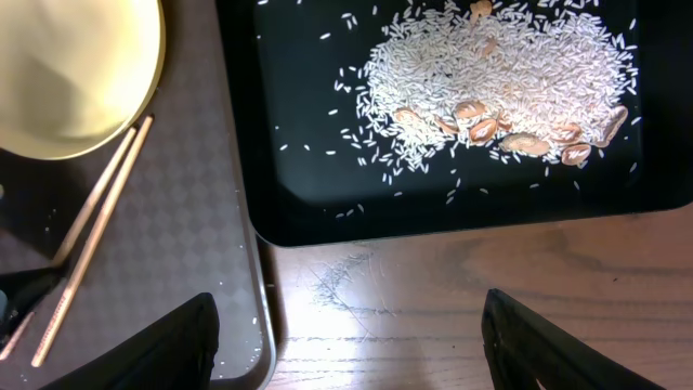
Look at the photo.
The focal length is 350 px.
<question>Which way should I jog the tool to line it up with the brown tray at (x=206, y=206), left or right?</question>
<answer>left</answer>
<question>For the next grasp on the black tray at (x=324, y=221), shift left or shift right?</question>
<answer>left</answer>
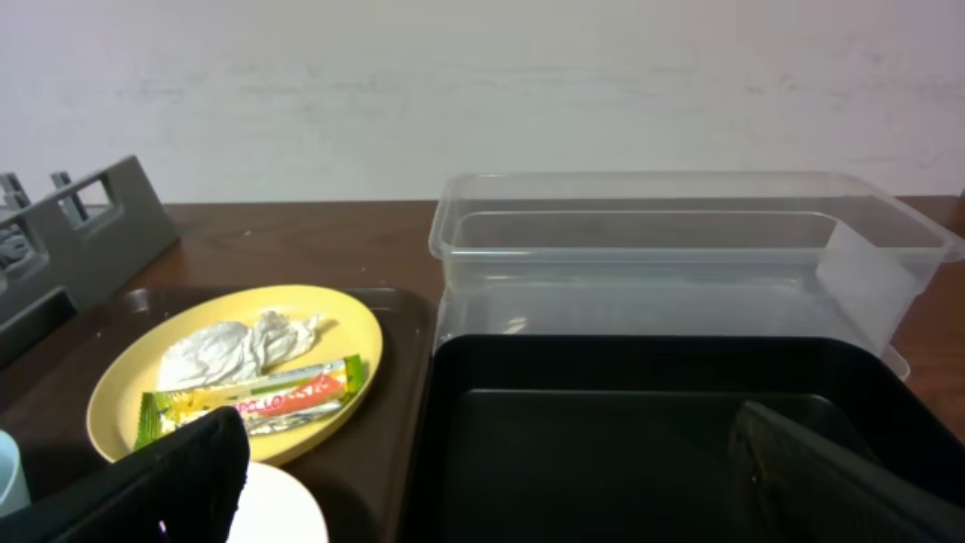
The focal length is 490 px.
<question>Which way should I jog the tool to line it up with the white tissue at (x=242, y=347), left or right?</question>
<answer>left</answer>
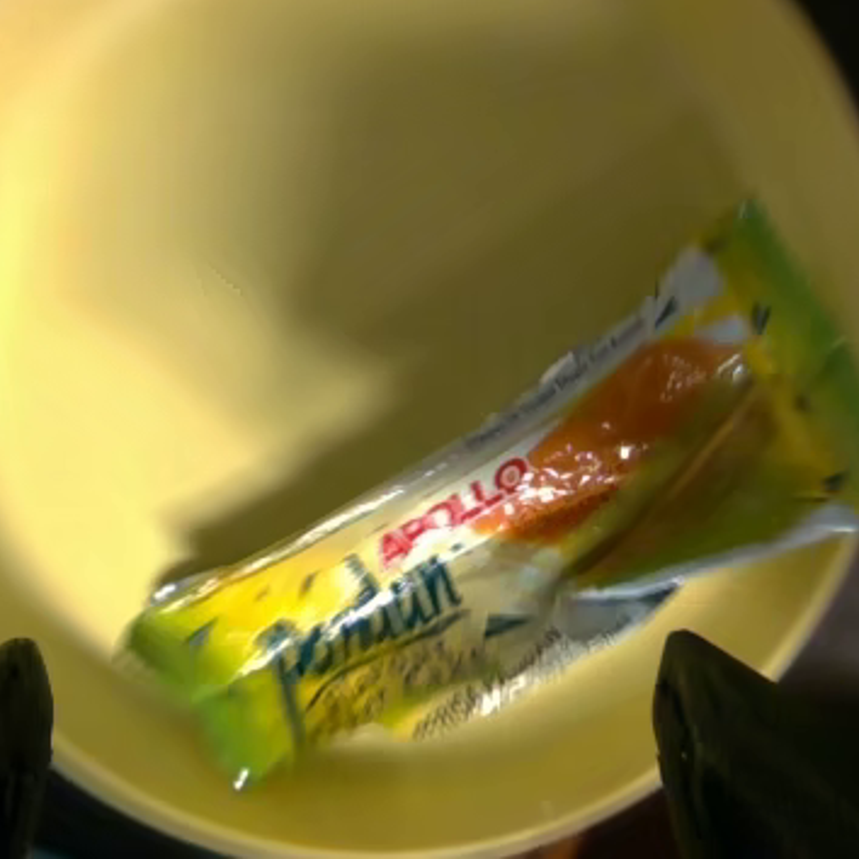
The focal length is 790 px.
<question>Which way should I jog the tool to line it up with the small yellow-green snack wrapper at (x=515, y=569), left or right?</question>
<answer>right</answer>
